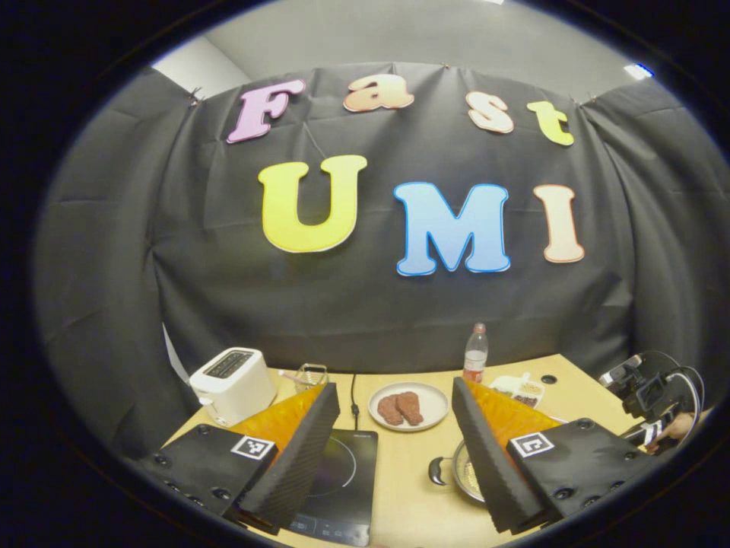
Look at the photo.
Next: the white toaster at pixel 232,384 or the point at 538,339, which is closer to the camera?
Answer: The white toaster at pixel 232,384.
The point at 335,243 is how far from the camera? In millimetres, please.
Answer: 677 mm.
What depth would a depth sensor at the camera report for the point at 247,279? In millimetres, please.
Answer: 708 mm.
